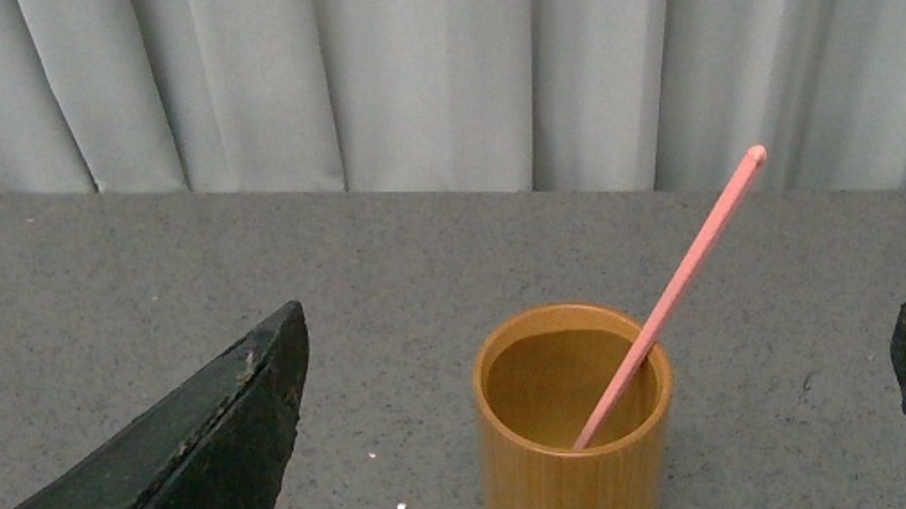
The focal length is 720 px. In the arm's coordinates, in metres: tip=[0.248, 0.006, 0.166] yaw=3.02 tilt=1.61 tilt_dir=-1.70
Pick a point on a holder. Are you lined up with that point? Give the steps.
Holder: pixel (572, 457)
Where the gripper would land if lowered vertically: below the image
Gap right in the image: about 0.005 m
Gap up in the image: about 0.102 m
Image right, in the arm's axes = (cos(yaw), sin(yaw)) = (cos(3.02), sin(3.02)) = (-0.993, 0.121)
Image up, in the arm's axes = (-sin(yaw), cos(yaw)) = (-0.121, -0.993)
Move = gap right * image right + gap up * image up = 0.005 * (-0.993, 0.121) + 0.102 * (-0.121, -0.993) = (-0.017, -0.101) m
New position = tip + move = (0.248, 0.006) + (-0.017, -0.101) = (0.231, -0.095) m
Length of the move = sqrt((-0.017)^2 + (-0.101)^2) = 0.102 m
Lined up (within 0.02 m)? 0.102 >= 0.02, so no
